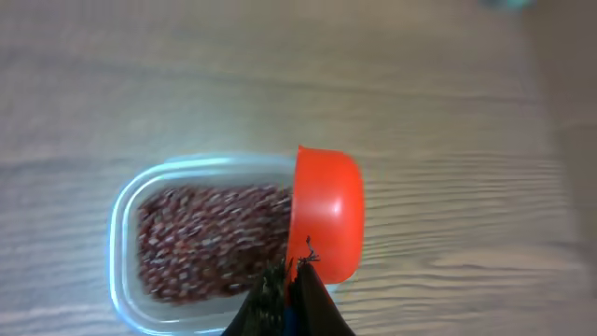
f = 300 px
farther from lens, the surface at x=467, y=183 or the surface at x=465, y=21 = surface at x=465, y=21
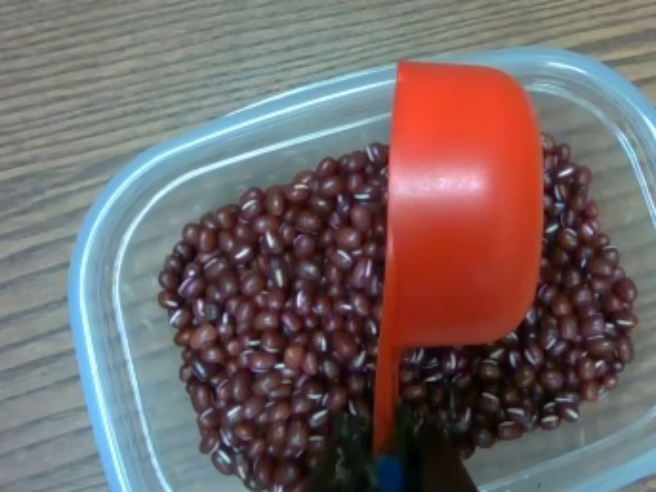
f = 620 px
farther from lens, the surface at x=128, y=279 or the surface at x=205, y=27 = surface at x=205, y=27
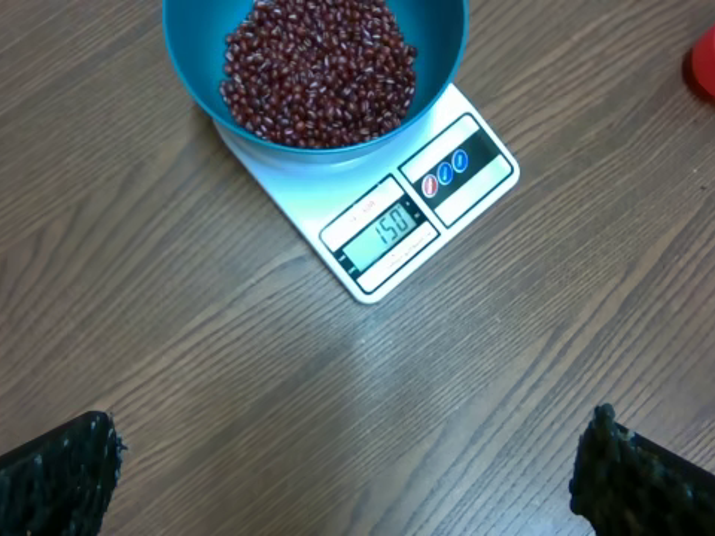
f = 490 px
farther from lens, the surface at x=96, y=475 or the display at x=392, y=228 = display at x=392, y=228
